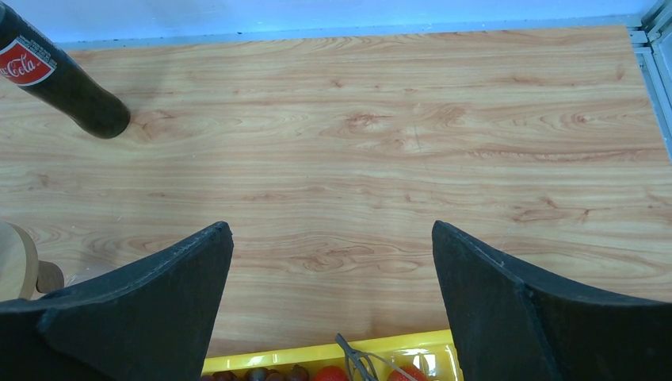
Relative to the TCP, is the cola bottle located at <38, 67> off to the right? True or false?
False.
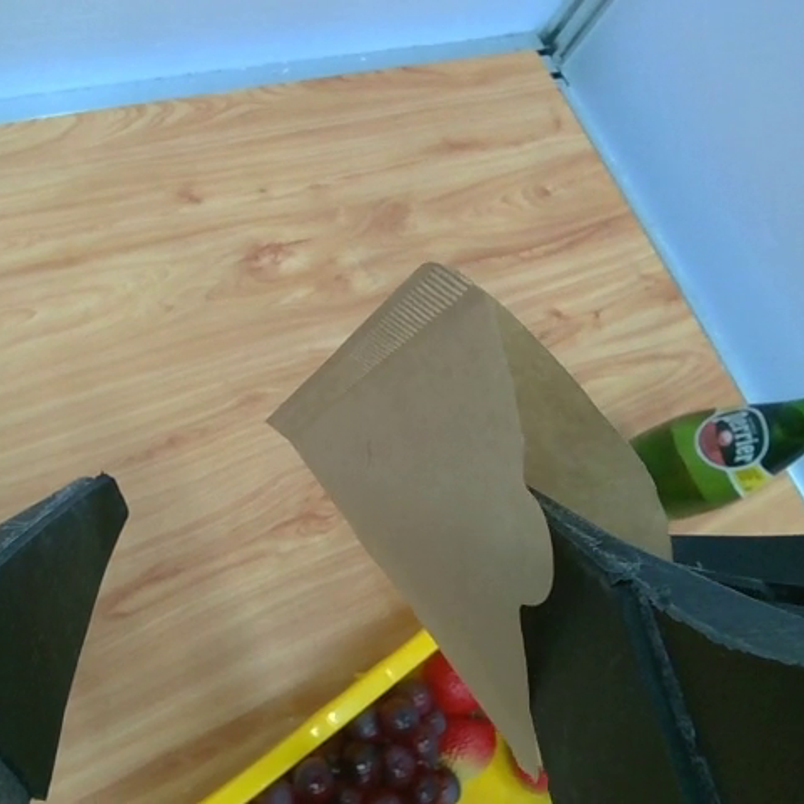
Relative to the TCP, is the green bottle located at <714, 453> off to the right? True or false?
True.
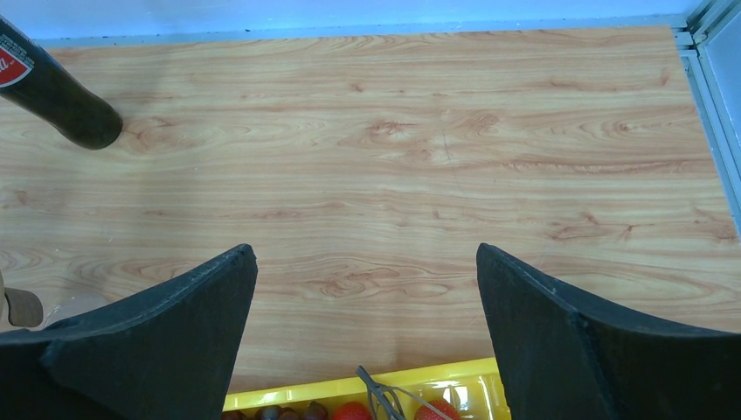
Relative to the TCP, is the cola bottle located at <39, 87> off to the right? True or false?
False.
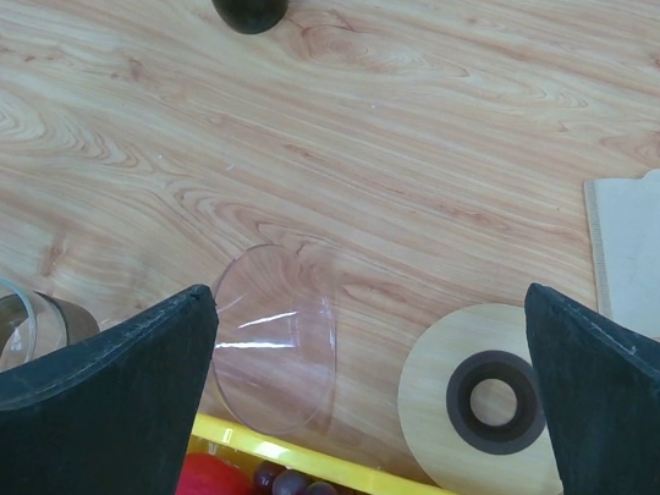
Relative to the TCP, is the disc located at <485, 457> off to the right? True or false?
True.
